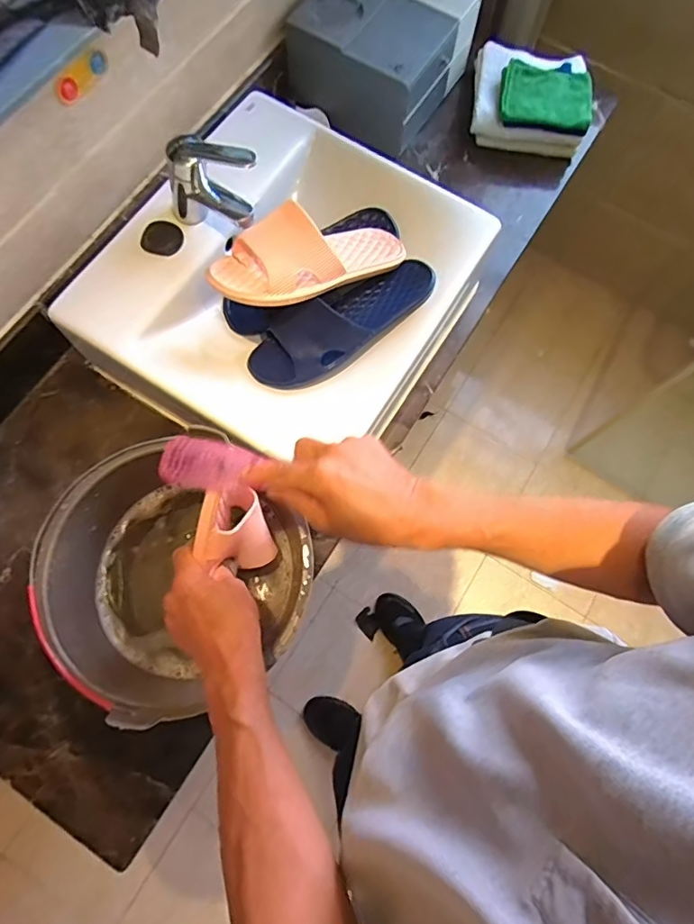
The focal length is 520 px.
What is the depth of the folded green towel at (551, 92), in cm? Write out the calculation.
Edge pixels: (498, 97), (593, 97)
Actual size across the line of sight ≈ 14.7 cm
Apparent size = 593 - 498 = 95 px
Depth = focal length * actual size / apparent size = 520 * 14.7 / 95 = 80.5 cm
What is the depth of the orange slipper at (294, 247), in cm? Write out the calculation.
Edge pixels: (220, 293), (388, 232)
Actual size across the line of sight ≈ 21.6 cm
Apparent size = sqrt((388 - 220)^2 + (293 - 232)^2) = 179 px
Depth = focal length * actual size / apparent size = 520 * 21.6 / 179 = 62.7 cm
